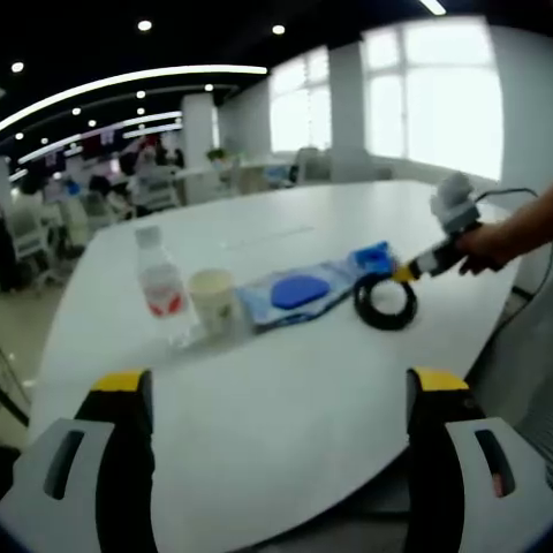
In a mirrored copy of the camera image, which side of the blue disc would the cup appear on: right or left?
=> right
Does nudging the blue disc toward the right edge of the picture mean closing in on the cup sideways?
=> no
